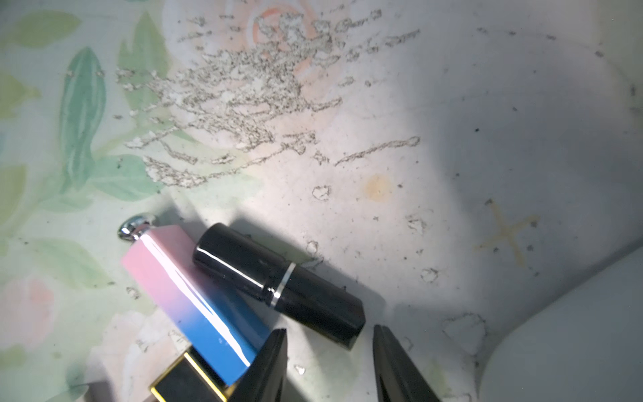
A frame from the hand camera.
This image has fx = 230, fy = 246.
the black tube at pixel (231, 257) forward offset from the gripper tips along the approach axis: 1.4 cm
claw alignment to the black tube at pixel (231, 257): left 4.0 cm and up 2.7 cm
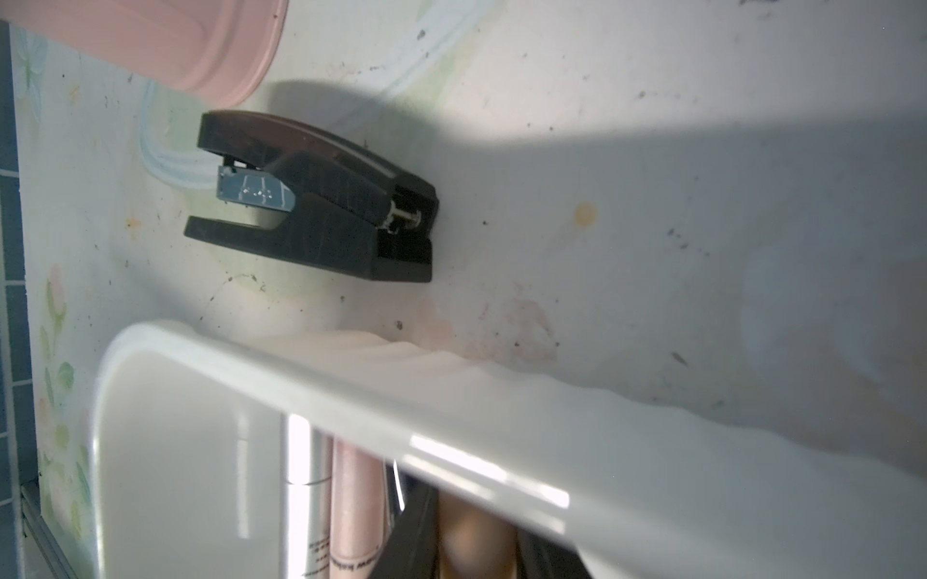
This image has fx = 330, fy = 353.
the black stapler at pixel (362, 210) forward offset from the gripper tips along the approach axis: 3.4 cm
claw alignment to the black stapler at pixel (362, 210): left 3.2 cm and up 6.7 cm
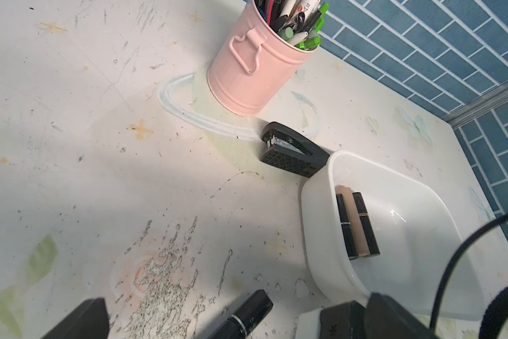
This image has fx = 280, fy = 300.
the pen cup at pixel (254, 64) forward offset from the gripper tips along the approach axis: 24.9 cm
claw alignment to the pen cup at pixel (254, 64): right 2.1 cm and up 2.2 cm
